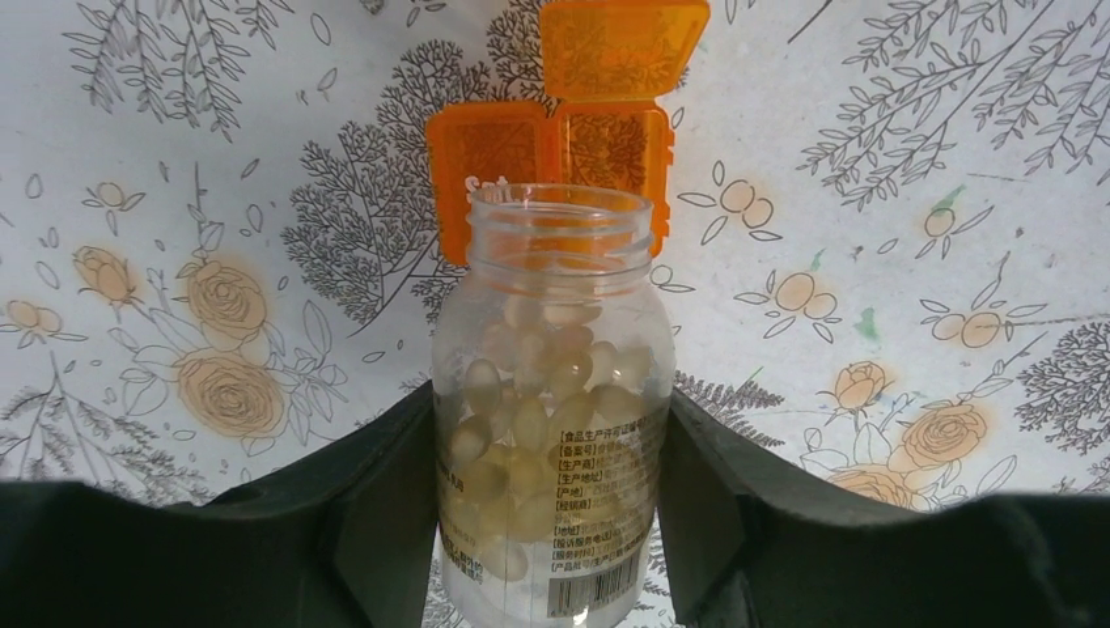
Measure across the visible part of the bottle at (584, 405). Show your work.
Real size ~ 4.6 cm
Edge pixels: (436, 405), (668, 405)
Size in the image = 668 - 436 = 232 px
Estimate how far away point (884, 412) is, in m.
0.193
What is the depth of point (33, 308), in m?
0.191
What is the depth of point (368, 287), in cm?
18.0
